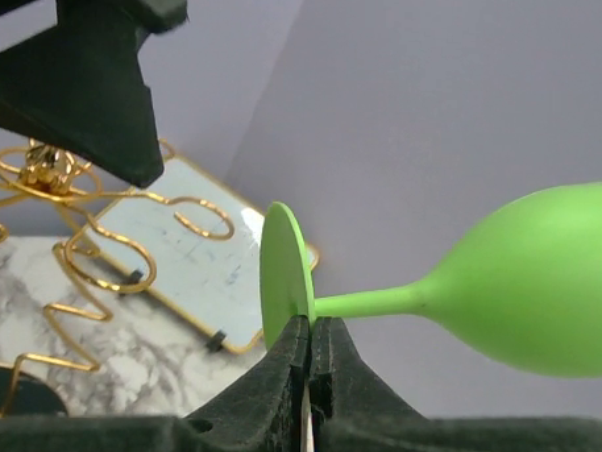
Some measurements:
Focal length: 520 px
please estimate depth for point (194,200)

798 mm

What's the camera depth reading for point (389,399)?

84 mm

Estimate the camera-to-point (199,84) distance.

823 mm

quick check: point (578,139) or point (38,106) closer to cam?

point (38,106)

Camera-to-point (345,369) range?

99 mm

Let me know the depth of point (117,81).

203 mm

